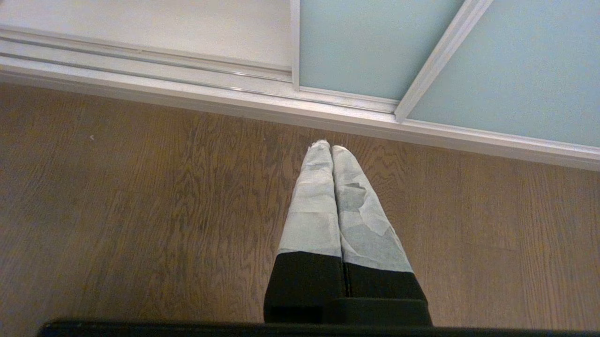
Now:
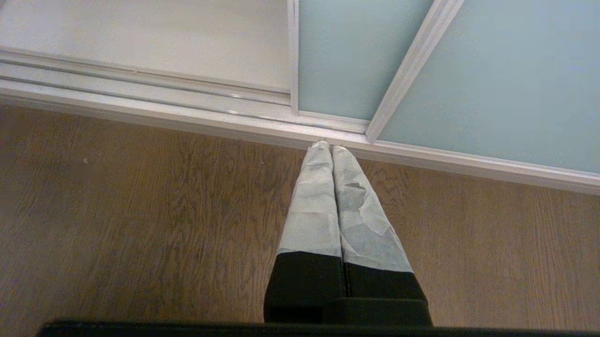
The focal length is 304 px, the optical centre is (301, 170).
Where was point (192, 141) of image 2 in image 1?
[195, 118]
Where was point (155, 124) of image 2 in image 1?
[159, 102]
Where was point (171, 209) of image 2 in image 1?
[175, 183]
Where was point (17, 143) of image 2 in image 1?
[23, 120]
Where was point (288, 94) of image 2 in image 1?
[289, 72]
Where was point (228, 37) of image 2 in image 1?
[230, 17]
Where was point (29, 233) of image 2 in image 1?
[37, 206]
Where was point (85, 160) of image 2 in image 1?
[91, 137]
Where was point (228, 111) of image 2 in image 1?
[231, 88]
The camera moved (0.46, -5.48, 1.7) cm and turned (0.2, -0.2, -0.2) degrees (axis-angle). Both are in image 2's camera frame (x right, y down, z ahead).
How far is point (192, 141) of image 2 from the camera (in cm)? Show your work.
Match in image 1: (195, 118)
Lens distortion: small
Without the rotation = (195, 118) rotated by (-0.2, 0.2, 0.2) degrees = (196, 119)
Disparity in y = 119 - 141 = -22 px
Pixels from centre = 119 - 170 = -51 px
Depth = (focal length * move down - pixels from centre * move ahead) / disparity = (304 * (-5.48) - (-51) * 1.7) / (-22) = (-1665.92 - (-86.7)) / (-22) = -1579.22 / (-22) = 71.8 cm
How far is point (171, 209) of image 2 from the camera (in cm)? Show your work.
Match in image 1: (175, 183)
Lens distortion: small
Without the rotation = (175, 183) rotated by (-0.2, 0.2, 0.2) degrees = (176, 184)
Disparity in y = 184 - 209 = -25 px
Pixels from centre = 184 - 170 = 14 px
Depth = (focal length * move down - pixels from centre * move ahead) / disparity = (304 * (-5.48) - 14 * 1.7) / (-25) = (-1665.92 - 23.8) / (-25) = -1689.72 / (-25) = 67.6 cm
